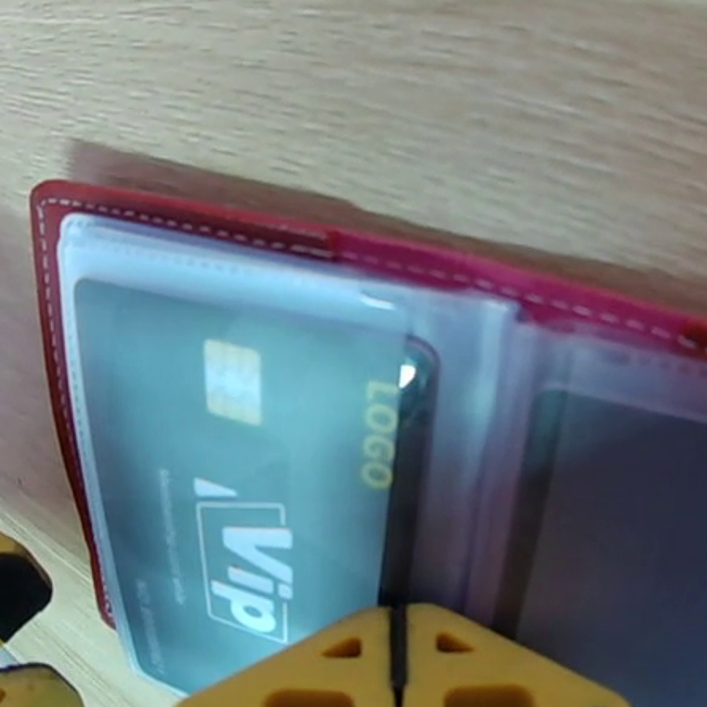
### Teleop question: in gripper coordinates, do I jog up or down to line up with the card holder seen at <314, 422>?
Up

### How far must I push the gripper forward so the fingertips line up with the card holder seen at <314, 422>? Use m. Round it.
Around 0.01m

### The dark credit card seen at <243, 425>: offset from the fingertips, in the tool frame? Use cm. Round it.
Left by 2cm; up by 3cm; forward by 1cm

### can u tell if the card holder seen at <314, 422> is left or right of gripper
Left

